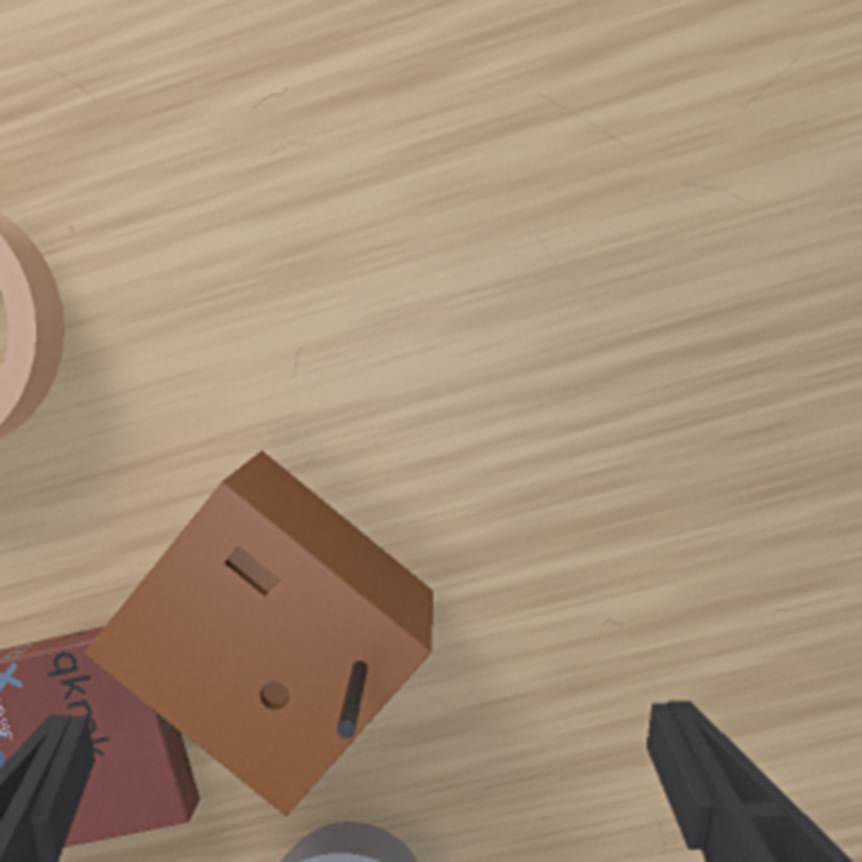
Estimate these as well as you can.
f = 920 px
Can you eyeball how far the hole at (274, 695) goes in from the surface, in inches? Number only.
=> 0.2
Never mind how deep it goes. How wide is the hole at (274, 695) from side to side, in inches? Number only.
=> 0.4
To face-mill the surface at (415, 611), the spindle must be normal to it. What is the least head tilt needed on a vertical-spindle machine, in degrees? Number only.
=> 90
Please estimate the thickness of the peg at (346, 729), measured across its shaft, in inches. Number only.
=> 0.2
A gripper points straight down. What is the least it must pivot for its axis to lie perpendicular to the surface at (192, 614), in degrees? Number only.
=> 0
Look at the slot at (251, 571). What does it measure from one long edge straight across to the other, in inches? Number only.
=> 0.3
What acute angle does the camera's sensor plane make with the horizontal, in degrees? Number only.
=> 7
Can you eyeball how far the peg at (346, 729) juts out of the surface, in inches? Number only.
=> 1.6
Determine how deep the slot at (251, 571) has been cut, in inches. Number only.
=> 0.2
